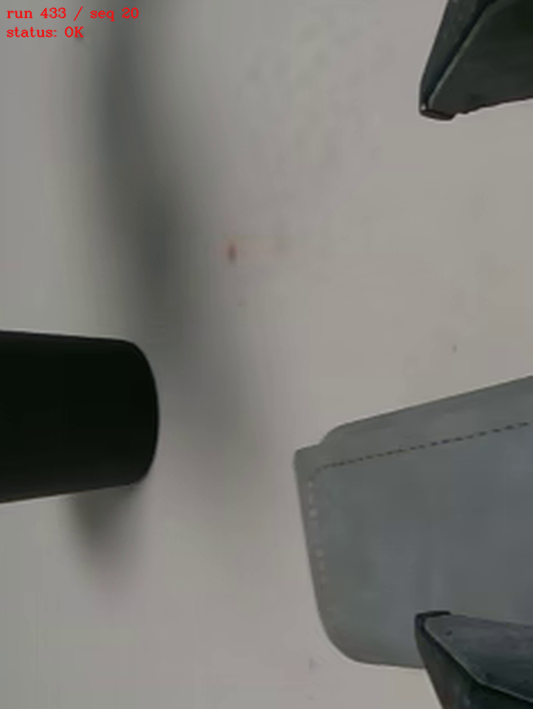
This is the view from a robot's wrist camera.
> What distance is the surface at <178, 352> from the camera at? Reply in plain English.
From the look of it, the surface at <178, 352> is 0.335 meters from the camera.
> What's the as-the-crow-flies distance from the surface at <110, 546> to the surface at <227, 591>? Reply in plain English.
The direct distance between the surface at <110, 546> and the surface at <227, 591> works out to 0.104 meters.
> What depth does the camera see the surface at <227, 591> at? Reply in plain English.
From the look of it, the surface at <227, 591> is 0.305 meters from the camera.
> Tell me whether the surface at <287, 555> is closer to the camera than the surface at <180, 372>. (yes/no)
Yes
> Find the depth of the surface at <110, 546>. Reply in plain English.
The picture puts the surface at <110, 546> at a depth of 0.393 meters.
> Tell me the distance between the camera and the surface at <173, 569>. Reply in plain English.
The depth at the surface at <173, 569> is 0.341 meters.
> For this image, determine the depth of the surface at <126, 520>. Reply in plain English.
Looking through the camera, the surface at <126, 520> is about 0.378 meters away.
